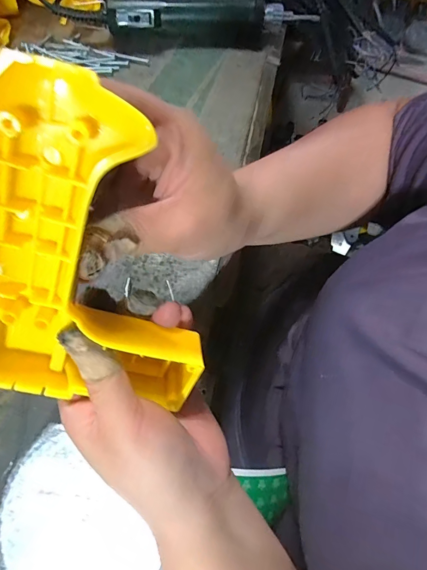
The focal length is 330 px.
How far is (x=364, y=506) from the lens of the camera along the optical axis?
182 mm

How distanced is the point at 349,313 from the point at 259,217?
86mm

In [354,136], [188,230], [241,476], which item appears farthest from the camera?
[354,136]

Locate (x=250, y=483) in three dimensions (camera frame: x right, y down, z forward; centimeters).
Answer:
(2.7, 15.0, 26.2)

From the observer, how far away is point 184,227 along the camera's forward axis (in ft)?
0.51

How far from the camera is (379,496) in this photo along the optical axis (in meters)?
0.18

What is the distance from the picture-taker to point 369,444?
188 mm

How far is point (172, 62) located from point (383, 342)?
389 millimetres

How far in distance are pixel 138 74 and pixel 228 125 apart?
127 millimetres

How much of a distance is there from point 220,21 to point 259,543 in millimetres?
490

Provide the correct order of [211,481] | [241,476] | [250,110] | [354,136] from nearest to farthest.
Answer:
[211,481] < [241,476] < [354,136] < [250,110]

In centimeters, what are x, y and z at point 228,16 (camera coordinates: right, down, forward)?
(1.7, -31.3, 37.6)

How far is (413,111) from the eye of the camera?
0.28 metres

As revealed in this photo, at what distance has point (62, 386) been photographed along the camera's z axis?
0.17m

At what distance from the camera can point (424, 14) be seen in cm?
144.8

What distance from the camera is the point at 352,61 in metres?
0.53

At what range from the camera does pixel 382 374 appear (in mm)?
192

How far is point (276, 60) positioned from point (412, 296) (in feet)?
1.17

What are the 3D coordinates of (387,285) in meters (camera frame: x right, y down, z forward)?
(0.105, 0.000, 0.213)

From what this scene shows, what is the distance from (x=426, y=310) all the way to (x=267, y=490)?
181 mm

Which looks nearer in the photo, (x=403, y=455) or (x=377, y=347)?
(x=403, y=455)

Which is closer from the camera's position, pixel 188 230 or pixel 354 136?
pixel 188 230
